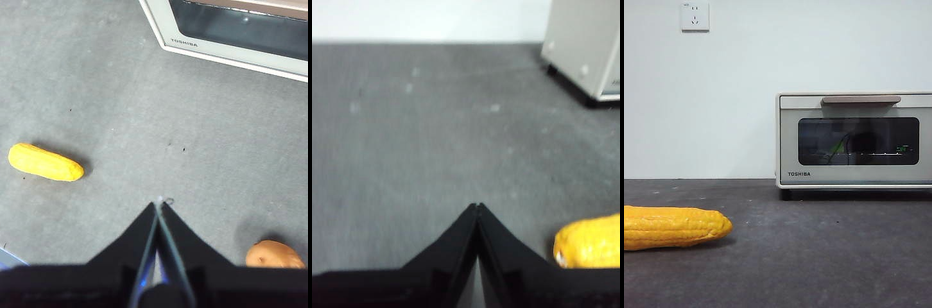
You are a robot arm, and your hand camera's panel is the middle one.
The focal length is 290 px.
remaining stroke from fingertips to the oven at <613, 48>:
0.321m
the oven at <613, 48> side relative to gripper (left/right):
right
